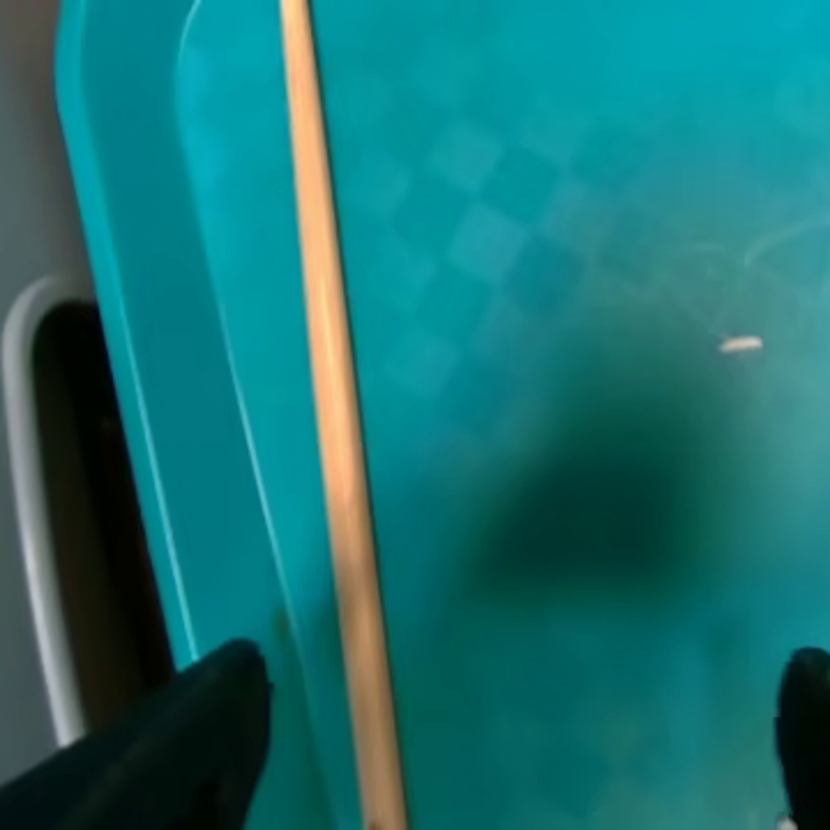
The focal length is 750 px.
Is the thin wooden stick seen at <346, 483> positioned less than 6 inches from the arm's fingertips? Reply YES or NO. YES.
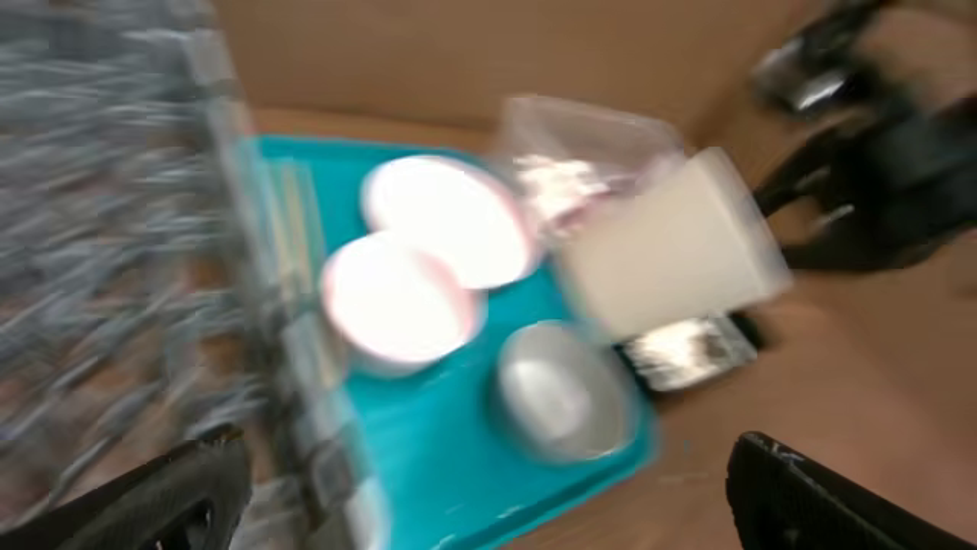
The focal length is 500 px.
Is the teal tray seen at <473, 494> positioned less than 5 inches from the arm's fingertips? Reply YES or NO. NO.
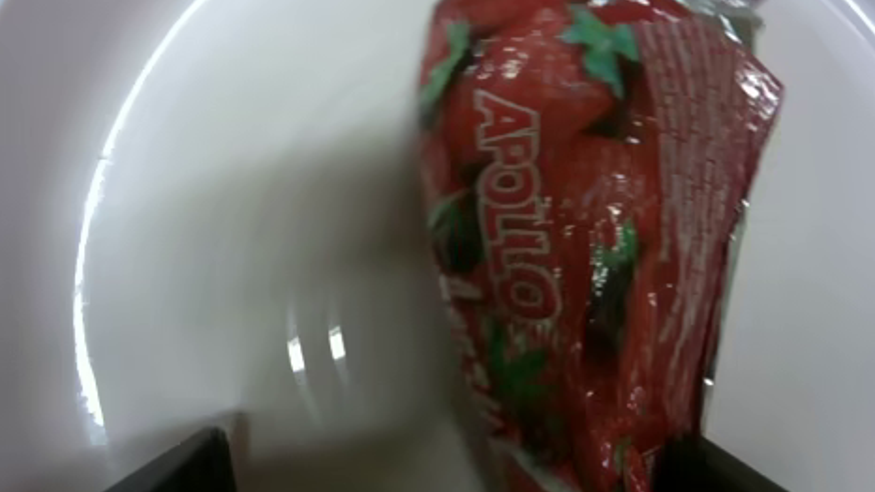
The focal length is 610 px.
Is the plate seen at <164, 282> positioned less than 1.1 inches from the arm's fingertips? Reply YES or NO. NO.
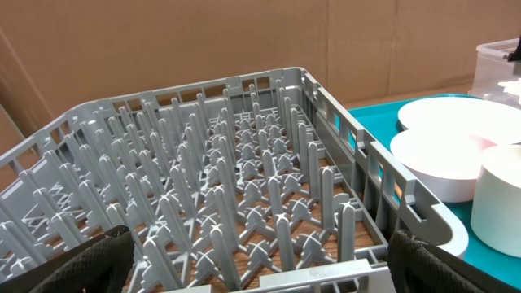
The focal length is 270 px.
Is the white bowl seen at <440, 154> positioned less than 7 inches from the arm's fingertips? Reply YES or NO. NO.
